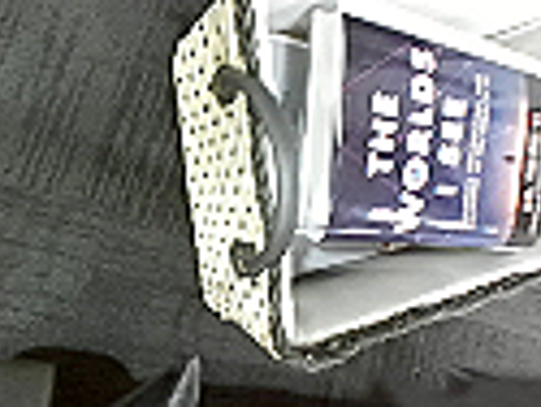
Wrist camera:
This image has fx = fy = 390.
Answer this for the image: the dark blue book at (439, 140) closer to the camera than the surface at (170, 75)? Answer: Yep
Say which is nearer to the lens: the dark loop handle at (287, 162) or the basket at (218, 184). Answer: The dark loop handle
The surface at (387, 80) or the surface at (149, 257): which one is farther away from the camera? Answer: The surface at (149, 257)
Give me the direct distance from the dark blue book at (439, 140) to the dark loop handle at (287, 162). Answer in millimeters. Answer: 158 millimetres
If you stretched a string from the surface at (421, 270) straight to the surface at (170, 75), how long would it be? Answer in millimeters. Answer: 327 millimetres
